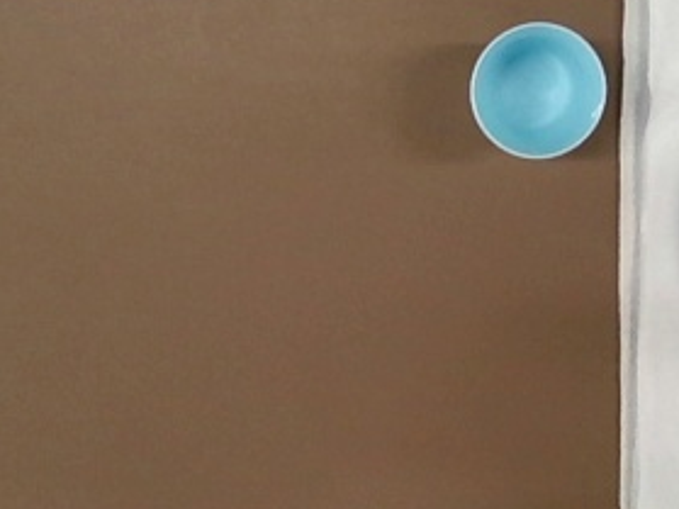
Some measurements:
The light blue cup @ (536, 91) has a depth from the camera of 24.1 inches.
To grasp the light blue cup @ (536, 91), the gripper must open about 3.2 inches.
